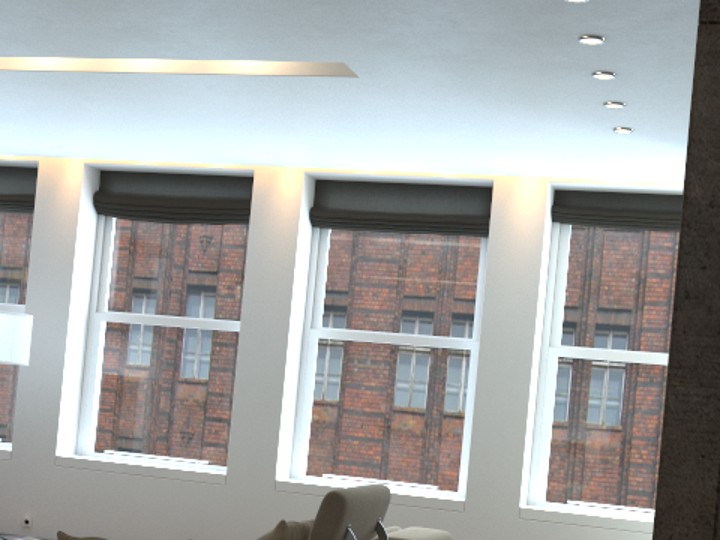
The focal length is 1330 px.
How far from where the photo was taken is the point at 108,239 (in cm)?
1087

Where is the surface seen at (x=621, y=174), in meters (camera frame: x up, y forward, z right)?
(0.63, 9.05, 1.76)

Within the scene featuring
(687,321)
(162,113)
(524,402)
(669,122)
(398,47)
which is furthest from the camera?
(524,402)

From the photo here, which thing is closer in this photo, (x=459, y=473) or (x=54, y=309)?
(x=459, y=473)

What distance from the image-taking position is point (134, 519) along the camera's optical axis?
1013cm

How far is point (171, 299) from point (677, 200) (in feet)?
13.1

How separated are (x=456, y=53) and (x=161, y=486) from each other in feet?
16.3

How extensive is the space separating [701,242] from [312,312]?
26.4 feet

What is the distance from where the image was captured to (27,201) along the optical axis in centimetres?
1093

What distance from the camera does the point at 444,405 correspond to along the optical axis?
993cm

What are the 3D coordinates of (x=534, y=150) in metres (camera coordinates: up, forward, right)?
(0.75, 8.51, 1.10)

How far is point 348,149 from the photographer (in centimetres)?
903

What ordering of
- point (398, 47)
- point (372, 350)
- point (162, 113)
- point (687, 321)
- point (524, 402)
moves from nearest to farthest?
point (687, 321) < point (398, 47) < point (162, 113) < point (524, 402) < point (372, 350)

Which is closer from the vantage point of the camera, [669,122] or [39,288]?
[669,122]

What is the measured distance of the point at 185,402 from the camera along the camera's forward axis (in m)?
10.5

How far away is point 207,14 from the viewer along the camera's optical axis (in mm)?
6125

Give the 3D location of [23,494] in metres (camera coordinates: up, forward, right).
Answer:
(-1.78, 10.41, -2.67)

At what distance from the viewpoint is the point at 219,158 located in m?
9.81

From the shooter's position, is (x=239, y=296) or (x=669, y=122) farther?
(x=239, y=296)

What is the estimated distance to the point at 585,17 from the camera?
18.6 ft

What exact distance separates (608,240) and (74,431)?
4.47m

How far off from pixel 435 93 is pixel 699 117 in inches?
194

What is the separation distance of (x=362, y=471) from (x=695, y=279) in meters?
7.86
